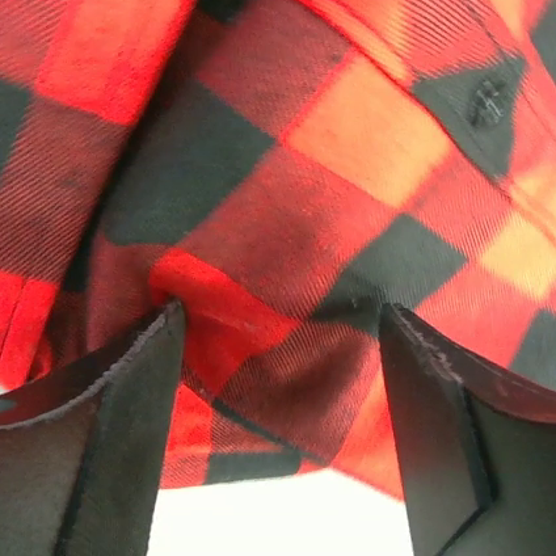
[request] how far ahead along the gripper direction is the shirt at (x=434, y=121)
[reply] Approx. 3.0 centimetres
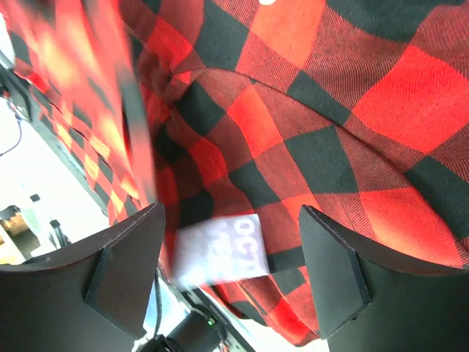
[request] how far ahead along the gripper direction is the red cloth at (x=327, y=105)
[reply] Approx. 4.2 centimetres
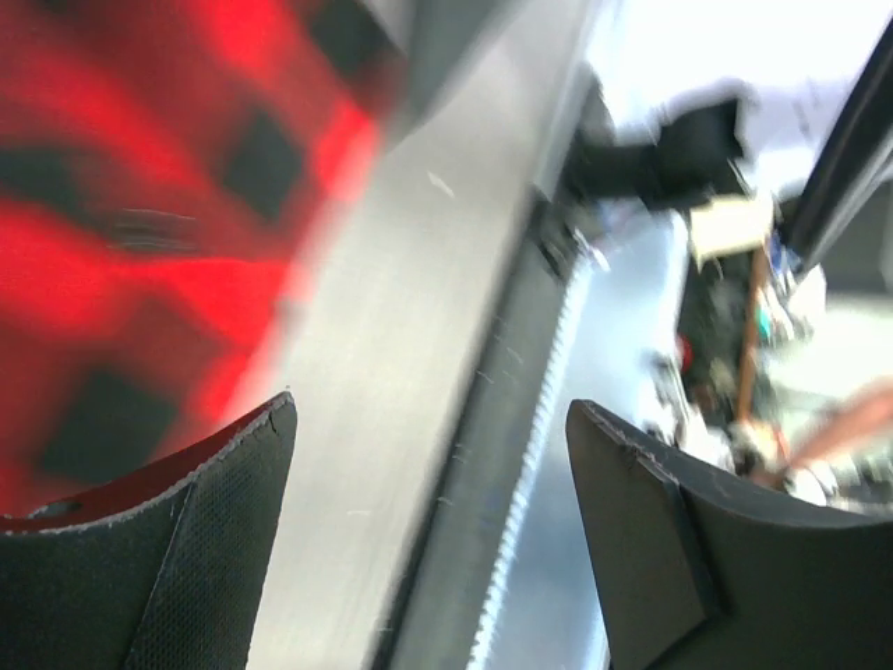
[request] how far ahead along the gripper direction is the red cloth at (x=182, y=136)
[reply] Approx. 6.8 centimetres
